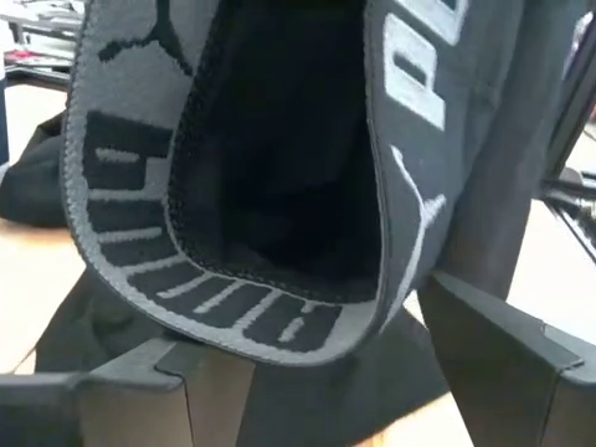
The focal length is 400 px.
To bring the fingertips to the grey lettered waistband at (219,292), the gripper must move 0.030 m to the left, 0.011 m up and 0.018 m back.
